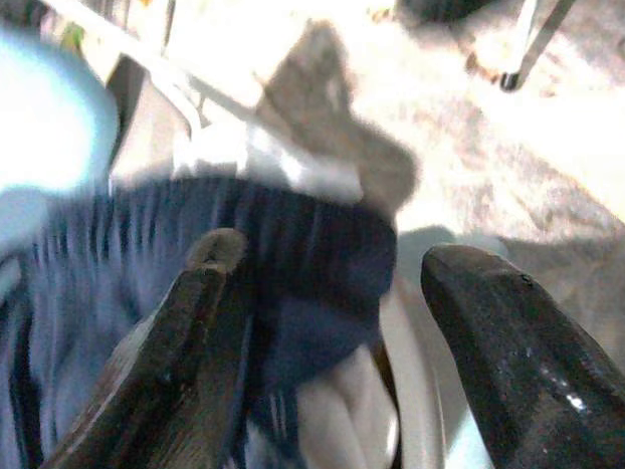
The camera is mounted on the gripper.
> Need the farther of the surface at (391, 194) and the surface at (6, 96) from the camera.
the surface at (391, 194)
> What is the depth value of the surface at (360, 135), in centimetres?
about 90 centimetres
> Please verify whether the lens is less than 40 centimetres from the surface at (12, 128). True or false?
false
